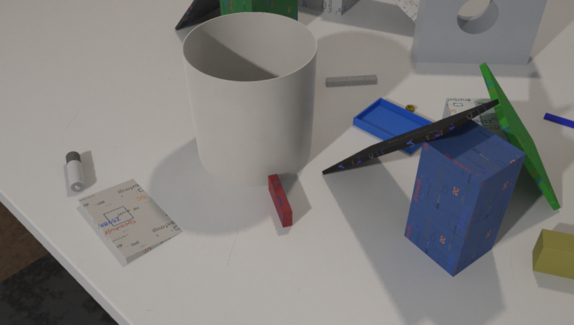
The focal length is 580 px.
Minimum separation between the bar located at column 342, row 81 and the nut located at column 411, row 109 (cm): 5.9 cm
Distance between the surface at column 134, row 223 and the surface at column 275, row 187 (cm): 13.8 cm
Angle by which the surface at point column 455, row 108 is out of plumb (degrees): 90°
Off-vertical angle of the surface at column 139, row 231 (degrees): 82°
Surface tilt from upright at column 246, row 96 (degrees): 0°
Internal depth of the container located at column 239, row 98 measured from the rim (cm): 12.7 cm
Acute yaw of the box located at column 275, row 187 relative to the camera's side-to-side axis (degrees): 74°
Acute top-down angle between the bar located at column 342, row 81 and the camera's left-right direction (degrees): 6°
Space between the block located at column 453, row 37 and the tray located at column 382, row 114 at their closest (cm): 11.0 cm
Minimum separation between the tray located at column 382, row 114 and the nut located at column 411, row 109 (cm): 0.8 cm
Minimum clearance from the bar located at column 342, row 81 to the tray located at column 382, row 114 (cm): 4.3 cm
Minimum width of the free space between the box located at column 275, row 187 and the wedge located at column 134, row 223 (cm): 9.2 cm
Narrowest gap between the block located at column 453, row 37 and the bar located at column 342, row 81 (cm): 7.0 cm
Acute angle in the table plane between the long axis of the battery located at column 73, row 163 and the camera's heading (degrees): 20°
